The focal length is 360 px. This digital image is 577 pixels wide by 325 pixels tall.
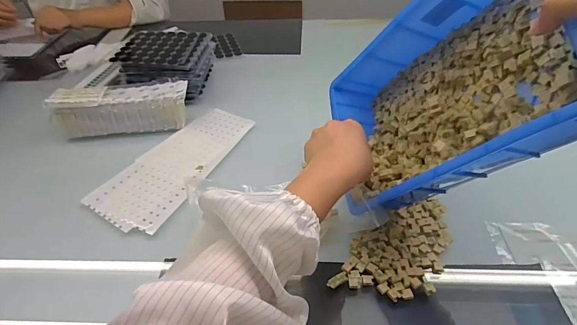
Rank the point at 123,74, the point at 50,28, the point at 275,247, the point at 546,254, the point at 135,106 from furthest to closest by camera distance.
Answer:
the point at 50,28 > the point at 123,74 > the point at 135,106 > the point at 546,254 > the point at 275,247

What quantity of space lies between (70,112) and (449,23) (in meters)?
0.606

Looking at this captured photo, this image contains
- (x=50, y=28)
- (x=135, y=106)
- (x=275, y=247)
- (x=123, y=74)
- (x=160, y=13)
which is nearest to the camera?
(x=275, y=247)

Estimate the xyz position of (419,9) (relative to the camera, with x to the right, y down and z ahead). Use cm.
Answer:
(14.5, -16.9, 41.0)

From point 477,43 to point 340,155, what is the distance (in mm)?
208

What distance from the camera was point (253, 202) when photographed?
248 millimetres

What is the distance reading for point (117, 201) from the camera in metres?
0.526

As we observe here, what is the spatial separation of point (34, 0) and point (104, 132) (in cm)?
80.8

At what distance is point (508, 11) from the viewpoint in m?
0.376

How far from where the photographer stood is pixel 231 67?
0.858 m

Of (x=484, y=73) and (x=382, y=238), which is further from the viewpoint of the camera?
(x=382, y=238)

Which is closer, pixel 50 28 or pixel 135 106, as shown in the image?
pixel 135 106

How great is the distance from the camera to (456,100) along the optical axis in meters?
0.422

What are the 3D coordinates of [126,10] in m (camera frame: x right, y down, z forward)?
(-0.477, -0.446, 1.045)

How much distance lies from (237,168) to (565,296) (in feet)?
1.453

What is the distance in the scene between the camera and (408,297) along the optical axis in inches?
16.14

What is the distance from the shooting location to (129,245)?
0.487m

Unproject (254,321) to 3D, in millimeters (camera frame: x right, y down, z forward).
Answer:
(-22, 101, 224)

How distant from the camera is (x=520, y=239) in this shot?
18.91 inches

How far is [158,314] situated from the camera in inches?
7.73

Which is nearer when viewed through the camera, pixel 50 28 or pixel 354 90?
pixel 354 90

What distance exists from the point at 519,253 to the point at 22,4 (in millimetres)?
1479

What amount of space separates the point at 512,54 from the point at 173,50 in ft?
1.914
